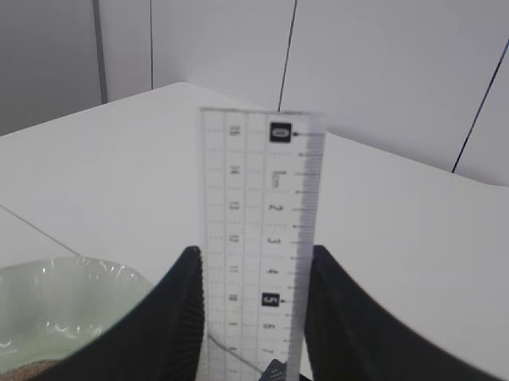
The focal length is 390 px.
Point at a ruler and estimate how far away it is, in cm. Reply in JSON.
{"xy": [262, 156], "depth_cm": 9.1}
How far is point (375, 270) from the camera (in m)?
0.501
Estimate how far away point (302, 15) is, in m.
0.796
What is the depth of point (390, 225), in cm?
58.8
